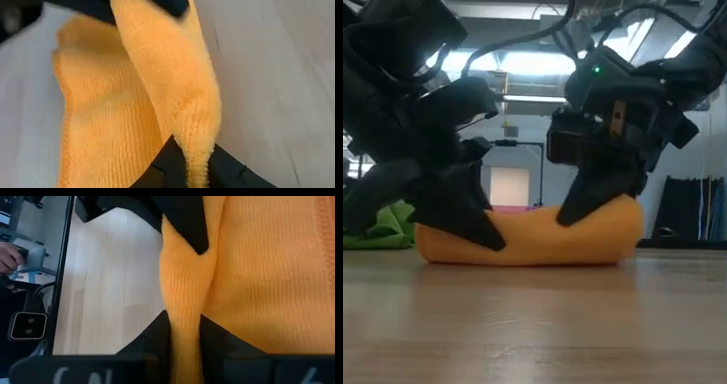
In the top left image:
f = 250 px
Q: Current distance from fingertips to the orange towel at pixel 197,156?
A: 0.026 metres
